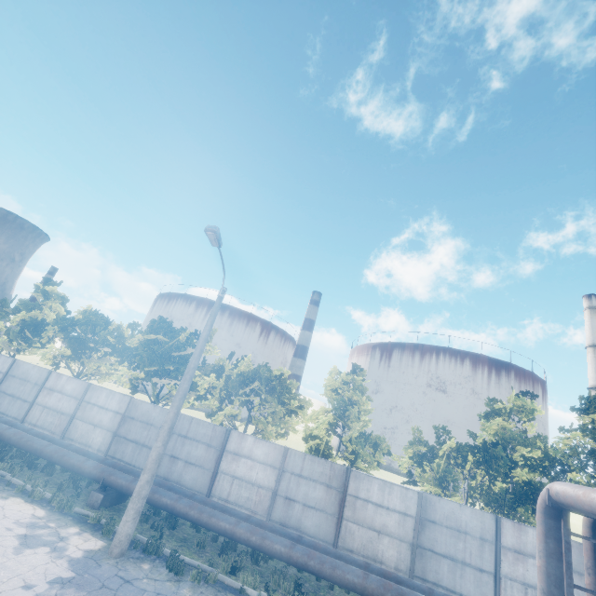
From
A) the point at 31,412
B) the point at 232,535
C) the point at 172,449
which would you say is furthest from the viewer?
the point at 31,412

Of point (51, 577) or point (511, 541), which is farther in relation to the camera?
point (511, 541)

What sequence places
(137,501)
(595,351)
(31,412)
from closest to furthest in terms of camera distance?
(137,501), (31,412), (595,351)

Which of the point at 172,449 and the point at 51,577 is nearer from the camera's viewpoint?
the point at 51,577

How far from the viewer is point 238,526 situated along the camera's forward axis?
10219 millimetres

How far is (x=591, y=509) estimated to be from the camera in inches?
246

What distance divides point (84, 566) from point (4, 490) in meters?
5.41

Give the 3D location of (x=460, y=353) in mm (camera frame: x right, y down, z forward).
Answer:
(39365, 13422, 72188)

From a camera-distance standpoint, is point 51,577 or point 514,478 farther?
point 514,478

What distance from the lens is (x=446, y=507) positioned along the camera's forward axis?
1191cm

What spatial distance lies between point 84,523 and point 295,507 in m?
7.68

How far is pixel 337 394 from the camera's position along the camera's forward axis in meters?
17.0

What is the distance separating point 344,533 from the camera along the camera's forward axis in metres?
12.0

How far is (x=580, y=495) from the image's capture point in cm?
657

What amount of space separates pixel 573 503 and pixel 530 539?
6620 millimetres

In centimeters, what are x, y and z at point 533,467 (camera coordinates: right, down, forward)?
(1292, 929, 1638)

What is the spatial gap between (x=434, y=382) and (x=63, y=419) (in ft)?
238

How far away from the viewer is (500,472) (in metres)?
13.5

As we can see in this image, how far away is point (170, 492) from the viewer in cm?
1123

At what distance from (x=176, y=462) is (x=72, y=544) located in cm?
551

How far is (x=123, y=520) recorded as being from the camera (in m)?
9.00

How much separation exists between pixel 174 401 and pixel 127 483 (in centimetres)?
421

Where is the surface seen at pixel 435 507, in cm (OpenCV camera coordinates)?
(551, 842, 1195)
